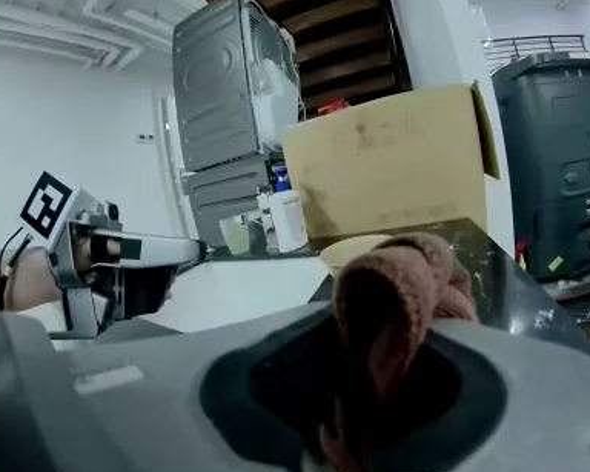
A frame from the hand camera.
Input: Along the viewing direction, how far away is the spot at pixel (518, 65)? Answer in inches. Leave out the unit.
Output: 17.5
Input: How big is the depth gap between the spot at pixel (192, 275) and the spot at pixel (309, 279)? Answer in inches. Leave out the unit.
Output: 6.2
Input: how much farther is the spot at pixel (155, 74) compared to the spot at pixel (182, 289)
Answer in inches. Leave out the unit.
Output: 69.9
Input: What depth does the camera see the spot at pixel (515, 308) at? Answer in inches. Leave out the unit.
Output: 6.8
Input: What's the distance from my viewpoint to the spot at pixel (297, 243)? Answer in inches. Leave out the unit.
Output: 23.1
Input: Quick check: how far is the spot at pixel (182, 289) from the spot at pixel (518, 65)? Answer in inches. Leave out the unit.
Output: 49.9
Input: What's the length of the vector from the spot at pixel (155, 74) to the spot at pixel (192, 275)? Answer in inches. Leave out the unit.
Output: 116.5
